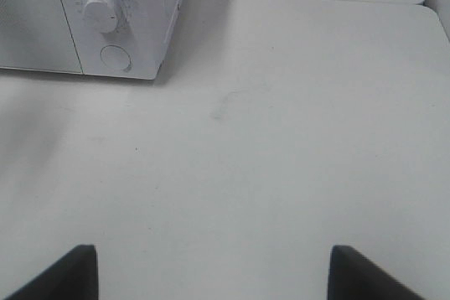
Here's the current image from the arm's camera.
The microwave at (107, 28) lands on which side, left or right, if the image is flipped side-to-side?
right

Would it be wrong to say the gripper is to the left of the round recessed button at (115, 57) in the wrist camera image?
yes

